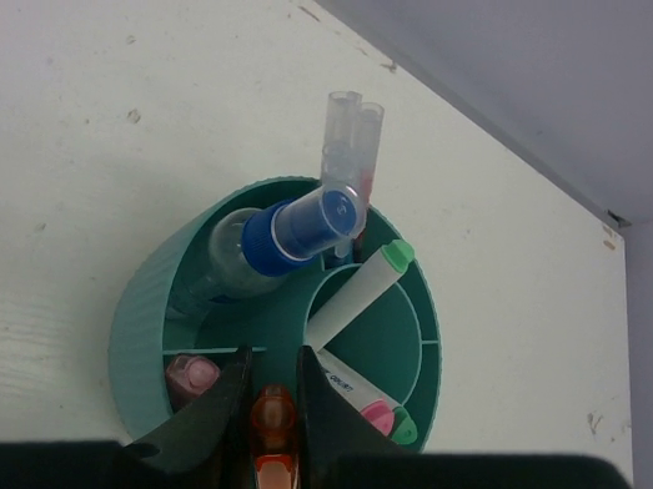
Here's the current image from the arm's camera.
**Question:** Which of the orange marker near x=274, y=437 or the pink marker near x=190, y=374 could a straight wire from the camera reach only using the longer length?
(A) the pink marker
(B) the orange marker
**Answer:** (A) the pink marker

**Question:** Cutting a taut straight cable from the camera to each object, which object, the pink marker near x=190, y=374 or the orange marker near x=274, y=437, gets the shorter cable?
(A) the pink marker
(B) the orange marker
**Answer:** (B) the orange marker

